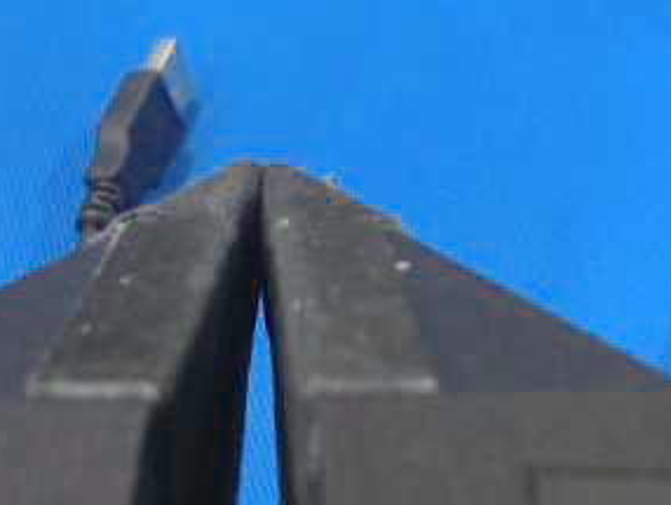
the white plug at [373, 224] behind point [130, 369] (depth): Not in view.
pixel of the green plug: Can't see any green plug.
